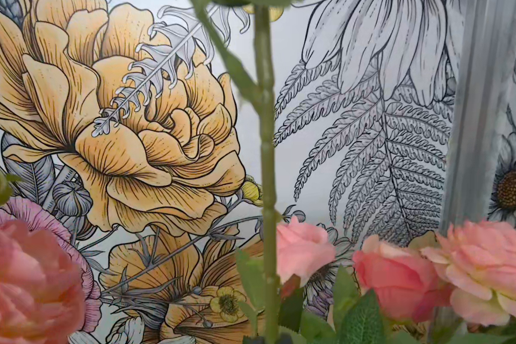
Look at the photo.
the pink rose @ (395, 272), width
Use centimeters. Answer: 4.2
Which one is closer to the lens, the pink rose @ (395, 272) or the pink ruffled bloom @ (500, 265), in this image? Answer: pink ruffled bloom
Please determine how far apart the pink rose @ (395, 272) and the pink ruffled bloom @ (500, 265) are. Use centimeters. Answer: 6.1
